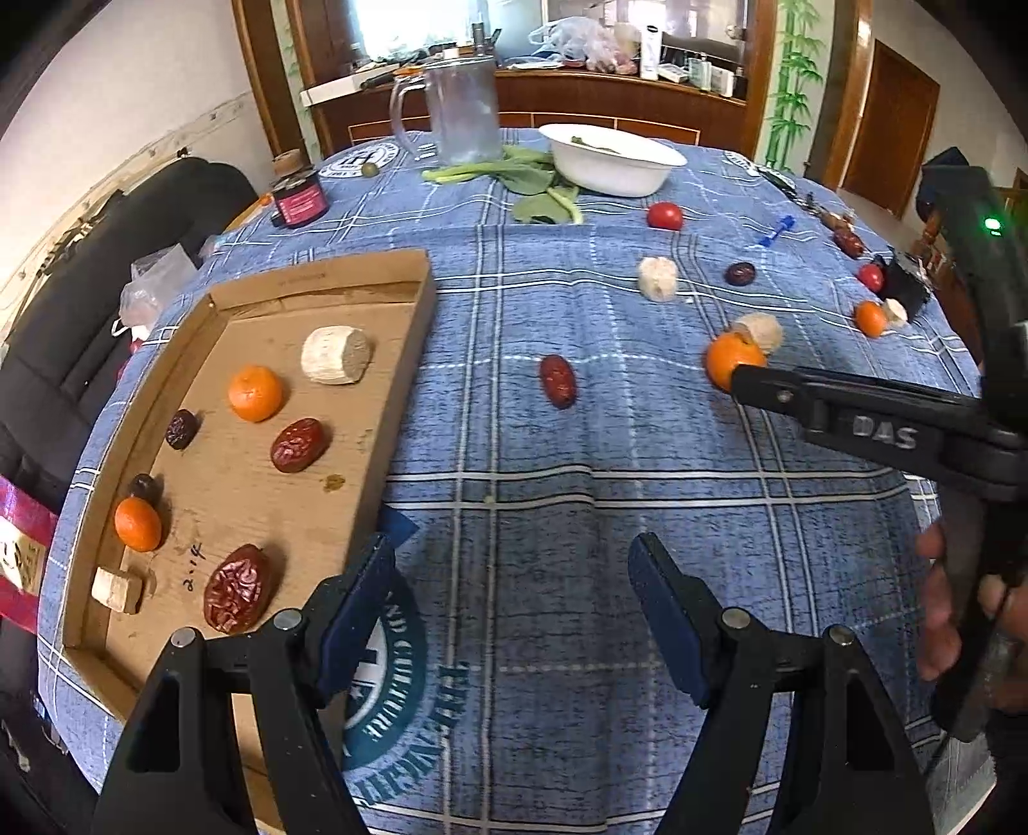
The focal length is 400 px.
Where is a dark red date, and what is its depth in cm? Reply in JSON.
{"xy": [554, 372], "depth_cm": 19.5}
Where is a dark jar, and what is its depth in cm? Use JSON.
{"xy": [297, 193], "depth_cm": 32.4}
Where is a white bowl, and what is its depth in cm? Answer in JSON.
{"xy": [637, 166], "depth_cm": 28.8}
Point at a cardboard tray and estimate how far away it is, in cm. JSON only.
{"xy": [226, 497], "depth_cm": 17.5}
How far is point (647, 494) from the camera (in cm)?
17.1
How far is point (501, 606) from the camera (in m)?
0.148
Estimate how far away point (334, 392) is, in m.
0.211
